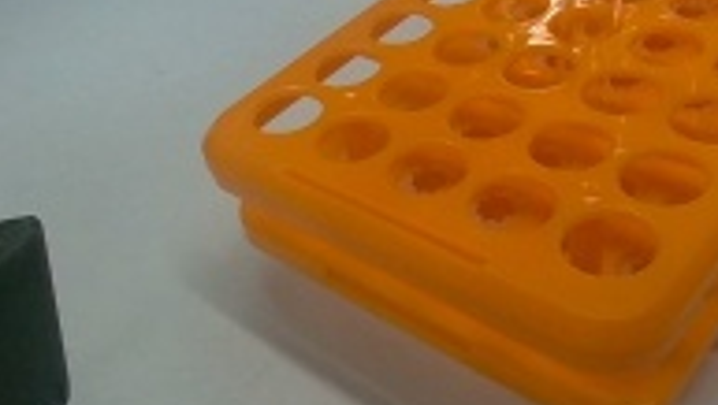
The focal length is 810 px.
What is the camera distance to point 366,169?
182 mm

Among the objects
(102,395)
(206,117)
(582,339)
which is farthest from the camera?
(206,117)

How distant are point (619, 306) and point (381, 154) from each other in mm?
68

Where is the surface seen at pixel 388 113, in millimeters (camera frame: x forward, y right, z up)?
(197, 8, 21)

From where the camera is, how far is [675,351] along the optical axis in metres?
0.164

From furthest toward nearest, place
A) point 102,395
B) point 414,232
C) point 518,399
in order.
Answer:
point 102,395
point 518,399
point 414,232

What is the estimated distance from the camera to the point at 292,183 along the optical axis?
7.32 inches

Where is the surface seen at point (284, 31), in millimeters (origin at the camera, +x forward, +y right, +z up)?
(337, -30, 70)

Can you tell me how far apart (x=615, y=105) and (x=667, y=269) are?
58mm

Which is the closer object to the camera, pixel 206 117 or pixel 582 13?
pixel 582 13

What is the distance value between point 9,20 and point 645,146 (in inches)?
12.51

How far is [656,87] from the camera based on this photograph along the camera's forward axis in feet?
0.619

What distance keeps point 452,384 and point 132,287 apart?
0.102m

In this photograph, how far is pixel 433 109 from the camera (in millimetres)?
195

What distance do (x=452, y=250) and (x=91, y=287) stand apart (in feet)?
0.422

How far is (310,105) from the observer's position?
21.4 centimetres

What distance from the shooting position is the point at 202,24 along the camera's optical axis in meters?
0.354

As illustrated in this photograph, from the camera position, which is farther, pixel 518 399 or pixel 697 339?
pixel 518 399

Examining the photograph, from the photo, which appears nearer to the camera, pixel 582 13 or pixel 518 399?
pixel 518 399

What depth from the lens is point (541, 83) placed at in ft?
0.665

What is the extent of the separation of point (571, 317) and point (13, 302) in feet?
0.316

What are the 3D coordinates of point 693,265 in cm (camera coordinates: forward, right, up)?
(14.6, 6.2, -1.2)

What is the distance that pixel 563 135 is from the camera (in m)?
0.183
